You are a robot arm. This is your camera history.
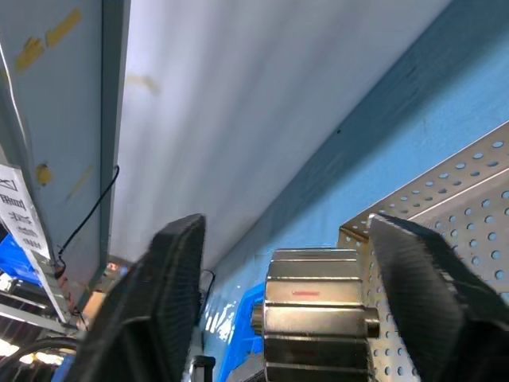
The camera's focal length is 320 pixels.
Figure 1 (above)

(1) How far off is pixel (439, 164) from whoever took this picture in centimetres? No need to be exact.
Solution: 28 cm
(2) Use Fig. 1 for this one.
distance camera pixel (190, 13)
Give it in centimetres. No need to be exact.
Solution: 51 cm
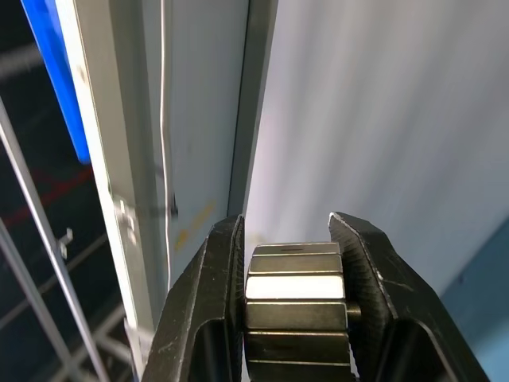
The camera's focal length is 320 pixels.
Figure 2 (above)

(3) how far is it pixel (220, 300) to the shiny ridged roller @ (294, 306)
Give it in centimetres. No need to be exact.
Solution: 2 cm
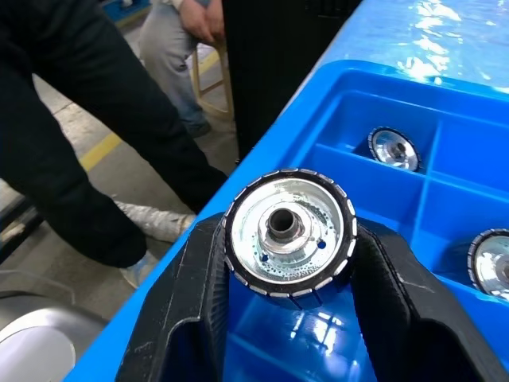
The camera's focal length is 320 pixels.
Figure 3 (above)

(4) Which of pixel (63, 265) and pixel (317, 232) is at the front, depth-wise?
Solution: pixel (317, 232)
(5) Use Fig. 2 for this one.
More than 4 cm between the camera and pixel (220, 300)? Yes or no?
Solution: yes
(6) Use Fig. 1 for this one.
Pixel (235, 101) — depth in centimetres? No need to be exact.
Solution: 63 cm
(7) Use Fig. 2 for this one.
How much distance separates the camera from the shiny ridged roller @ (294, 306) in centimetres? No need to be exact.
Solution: 7 cm
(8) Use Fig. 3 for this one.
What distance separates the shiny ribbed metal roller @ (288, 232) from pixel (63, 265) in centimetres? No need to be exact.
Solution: 114 cm
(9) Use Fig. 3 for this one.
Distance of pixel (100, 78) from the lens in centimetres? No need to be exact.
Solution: 58 cm
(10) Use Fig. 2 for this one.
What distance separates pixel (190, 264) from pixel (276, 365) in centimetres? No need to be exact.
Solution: 3 cm
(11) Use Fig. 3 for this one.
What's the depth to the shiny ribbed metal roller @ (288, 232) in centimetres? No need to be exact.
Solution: 8 cm
